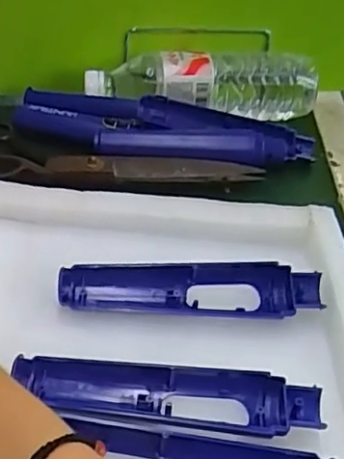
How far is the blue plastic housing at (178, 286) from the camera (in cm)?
39.8
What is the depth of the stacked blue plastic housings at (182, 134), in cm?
55.3
